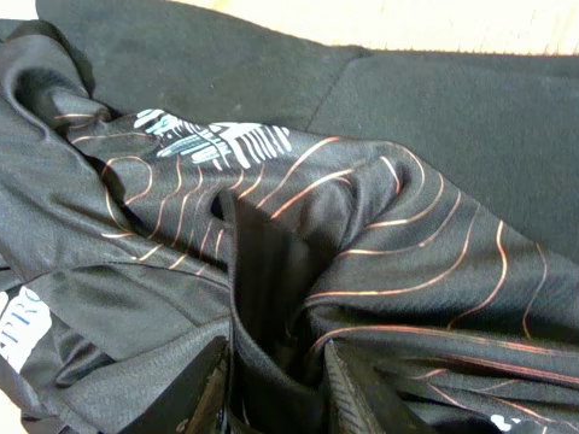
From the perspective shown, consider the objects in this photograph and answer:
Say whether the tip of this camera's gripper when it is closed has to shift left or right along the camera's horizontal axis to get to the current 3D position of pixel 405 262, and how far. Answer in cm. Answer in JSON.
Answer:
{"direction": "right", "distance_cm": 3.9}

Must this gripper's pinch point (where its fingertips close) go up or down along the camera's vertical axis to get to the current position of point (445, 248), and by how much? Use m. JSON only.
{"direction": "up", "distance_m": 0.024}

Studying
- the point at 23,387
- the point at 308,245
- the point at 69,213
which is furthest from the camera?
the point at 23,387

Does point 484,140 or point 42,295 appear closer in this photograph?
point 484,140

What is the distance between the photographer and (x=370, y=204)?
13.1cm

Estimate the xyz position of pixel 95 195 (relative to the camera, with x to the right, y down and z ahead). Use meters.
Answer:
(-0.079, -0.009, 0.157)

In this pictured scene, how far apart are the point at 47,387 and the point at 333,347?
149 mm

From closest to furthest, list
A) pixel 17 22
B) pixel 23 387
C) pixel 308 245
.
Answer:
pixel 308 245 < pixel 23 387 < pixel 17 22

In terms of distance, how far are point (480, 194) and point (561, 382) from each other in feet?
0.196

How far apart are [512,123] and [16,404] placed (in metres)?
0.248

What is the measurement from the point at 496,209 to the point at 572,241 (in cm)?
2.5

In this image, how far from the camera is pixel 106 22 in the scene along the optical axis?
185 millimetres

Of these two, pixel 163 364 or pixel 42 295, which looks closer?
pixel 163 364

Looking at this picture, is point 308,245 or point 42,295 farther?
point 42,295

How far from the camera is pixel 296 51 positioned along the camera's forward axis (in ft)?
0.494

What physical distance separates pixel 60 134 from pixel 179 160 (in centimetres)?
5.5

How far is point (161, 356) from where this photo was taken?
5.68 inches

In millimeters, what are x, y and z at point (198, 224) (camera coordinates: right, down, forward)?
(-36, 3, 154)

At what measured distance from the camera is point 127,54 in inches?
7.07

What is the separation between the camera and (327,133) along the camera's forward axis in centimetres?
14.4

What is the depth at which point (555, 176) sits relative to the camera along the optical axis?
131mm

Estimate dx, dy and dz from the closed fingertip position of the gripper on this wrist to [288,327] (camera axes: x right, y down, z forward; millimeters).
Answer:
(3, 0, 28)

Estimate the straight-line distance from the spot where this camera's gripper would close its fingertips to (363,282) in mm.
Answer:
40

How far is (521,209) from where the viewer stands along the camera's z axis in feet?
0.433

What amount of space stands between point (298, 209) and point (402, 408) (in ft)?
0.286

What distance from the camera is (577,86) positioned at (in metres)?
0.131

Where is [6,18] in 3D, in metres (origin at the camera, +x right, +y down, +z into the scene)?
(-0.163, -0.115, 0.218)
